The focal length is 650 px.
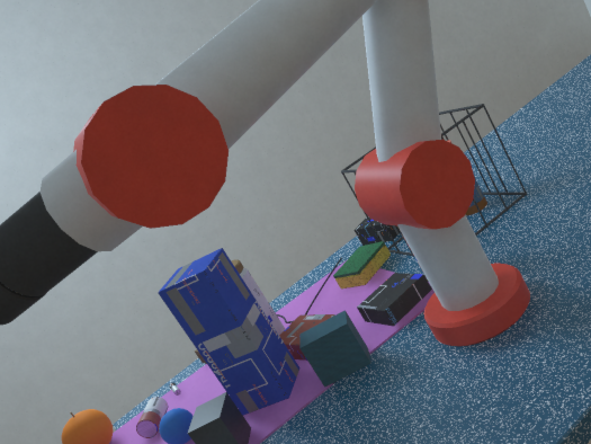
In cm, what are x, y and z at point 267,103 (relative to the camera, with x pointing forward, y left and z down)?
(56.1, 2.4, -10.2)

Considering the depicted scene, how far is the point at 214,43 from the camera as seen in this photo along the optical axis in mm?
548

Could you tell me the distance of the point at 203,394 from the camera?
104.7 centimetres

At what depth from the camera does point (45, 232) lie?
1.652 ft

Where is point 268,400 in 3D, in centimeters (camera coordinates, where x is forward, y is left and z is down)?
(89.3, 3.6, 24.2)

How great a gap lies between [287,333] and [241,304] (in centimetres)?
15.3

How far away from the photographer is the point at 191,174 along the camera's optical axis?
0.47 meters

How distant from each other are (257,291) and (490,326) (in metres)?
0.41

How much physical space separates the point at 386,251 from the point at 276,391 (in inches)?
13.98

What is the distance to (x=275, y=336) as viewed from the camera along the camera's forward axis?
36.20 inches

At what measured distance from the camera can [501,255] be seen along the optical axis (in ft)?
3.02

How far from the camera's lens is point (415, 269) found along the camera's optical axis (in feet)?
3.40

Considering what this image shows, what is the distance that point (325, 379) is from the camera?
854 millimetres

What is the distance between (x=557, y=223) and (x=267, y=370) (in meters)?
0.46
